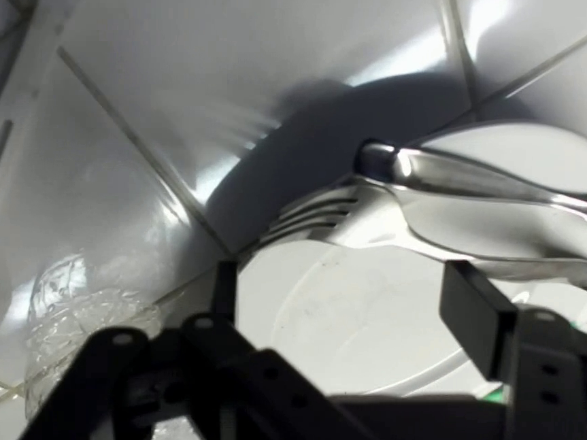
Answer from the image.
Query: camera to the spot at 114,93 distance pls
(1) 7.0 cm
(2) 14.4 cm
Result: 2
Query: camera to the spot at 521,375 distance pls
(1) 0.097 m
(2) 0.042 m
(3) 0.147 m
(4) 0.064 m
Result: 1
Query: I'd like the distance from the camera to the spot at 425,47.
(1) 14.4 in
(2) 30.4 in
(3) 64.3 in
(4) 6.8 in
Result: 4
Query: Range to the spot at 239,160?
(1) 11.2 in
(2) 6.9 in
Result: 2
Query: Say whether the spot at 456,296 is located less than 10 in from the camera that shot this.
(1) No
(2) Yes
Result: 2
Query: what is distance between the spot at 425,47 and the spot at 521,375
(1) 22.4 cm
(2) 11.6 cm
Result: 2
